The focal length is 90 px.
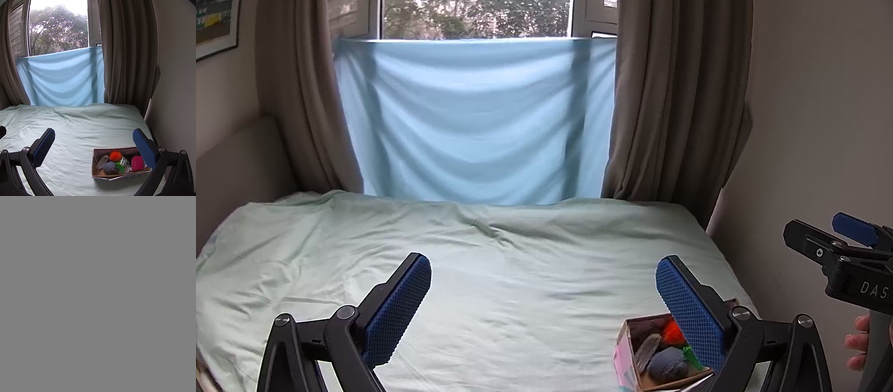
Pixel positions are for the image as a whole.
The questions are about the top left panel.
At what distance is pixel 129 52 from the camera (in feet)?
2.554

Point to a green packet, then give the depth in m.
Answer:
(122, 163), 0.404 m

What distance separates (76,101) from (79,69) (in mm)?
437

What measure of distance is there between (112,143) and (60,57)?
1051 millimetres

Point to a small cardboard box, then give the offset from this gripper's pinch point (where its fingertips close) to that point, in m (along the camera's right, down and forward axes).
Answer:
(97, 173), offset (0.010, 0.400, 0.284)

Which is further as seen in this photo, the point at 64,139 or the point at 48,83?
the point at 48,83

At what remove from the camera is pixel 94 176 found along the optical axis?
1.101 feet

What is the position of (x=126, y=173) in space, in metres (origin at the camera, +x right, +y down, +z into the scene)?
(0.176, 0.436, 0.390)

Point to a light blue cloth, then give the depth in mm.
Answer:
(63, 78), 1093 mm

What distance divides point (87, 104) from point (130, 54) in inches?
33.55

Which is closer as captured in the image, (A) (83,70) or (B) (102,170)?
(B) (102,170)

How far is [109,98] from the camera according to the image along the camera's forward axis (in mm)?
984

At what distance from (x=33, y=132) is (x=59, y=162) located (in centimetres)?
41.2

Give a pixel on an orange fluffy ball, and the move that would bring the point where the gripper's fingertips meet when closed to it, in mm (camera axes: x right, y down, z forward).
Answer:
(115, 156), offset (109, 280, 311)

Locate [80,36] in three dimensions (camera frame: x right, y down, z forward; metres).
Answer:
(-0.186, -0.721, 0.891)

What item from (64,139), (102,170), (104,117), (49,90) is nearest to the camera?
(102,170)

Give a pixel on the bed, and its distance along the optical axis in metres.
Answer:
(70, 128), 0.746 metres

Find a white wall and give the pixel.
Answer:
(183, 90)

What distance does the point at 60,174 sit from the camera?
38.9 centimetres

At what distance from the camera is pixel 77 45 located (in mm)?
943

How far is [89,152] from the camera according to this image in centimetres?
55.8

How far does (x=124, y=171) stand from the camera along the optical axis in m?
0.396

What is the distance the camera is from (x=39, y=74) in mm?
1044
